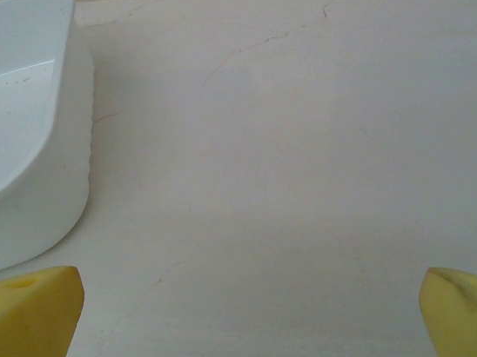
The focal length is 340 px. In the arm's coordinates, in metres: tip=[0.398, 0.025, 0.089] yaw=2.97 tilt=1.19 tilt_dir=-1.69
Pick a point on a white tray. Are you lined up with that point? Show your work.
White tray: at (30, 58)
Spot straight below the gripper: (271, 350)
Error right in the image ≈ -0.218 m
Error up in the image ≈ 0.251 m
Image right, in the arm's axes = (cos(yaw), sin(yaw)) = (cos(2.97), sin(2.97)) = (-0.985, 0.171)
Image up, in the arm's axes = (-sin(yaw), cos(yaw)) = (-0.171, -0.985)
Move = error right × image right + error up × image up = -0.218 × (-0.985, 0.171) + 0.251 × (-0.171, -0.985) = (0.172, -0.285) m
Goal = tip + move = (0.398, 0.025) + (0.172, -0.285) = (0.570, -0.260) m
Distance to move = √(0.172² + (-0.285)²) = 0.333 m
Lined up (within 0.02 m)? 0.333 ≥ 0.02, so no
